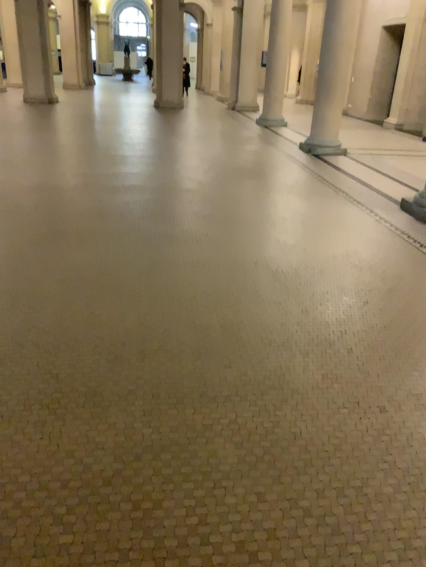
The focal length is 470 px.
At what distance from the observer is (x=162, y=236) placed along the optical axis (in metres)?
4.47

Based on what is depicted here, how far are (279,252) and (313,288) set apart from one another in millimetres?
743

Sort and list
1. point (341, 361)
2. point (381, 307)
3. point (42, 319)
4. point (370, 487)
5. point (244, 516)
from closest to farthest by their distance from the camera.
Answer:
point (244, 516) < point (370, 487) < point (341, 361) < point (42, 319) < point (381, 307)

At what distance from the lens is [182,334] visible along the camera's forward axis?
2887mm

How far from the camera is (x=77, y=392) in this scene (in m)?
2.34

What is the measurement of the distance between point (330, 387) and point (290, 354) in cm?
35

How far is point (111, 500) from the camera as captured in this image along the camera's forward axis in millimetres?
1767

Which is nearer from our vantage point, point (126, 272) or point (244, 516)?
point (244, 516)

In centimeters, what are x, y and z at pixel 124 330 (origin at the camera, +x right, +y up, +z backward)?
(-54, -33, -290)

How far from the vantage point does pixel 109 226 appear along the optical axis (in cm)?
466

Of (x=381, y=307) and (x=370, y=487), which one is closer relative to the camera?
(x=370, y=487)

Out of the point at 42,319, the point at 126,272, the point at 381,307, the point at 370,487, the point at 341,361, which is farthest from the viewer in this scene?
the point at 126,272

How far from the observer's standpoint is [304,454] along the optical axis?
2.03 meters

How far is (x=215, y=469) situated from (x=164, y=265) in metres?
2.17

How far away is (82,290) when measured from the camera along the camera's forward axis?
3.38 m

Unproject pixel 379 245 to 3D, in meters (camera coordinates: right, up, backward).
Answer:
(1.61, 0.30, -4.53)

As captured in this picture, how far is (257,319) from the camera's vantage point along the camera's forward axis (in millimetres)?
3117

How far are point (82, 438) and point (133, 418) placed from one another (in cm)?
24

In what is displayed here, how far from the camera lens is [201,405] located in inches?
90.3

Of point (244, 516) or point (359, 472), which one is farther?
point (359, 472)

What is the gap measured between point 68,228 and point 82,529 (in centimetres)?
333

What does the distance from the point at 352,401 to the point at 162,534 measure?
1.18 metres

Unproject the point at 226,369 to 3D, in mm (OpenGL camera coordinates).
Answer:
(78, -507, -2572)
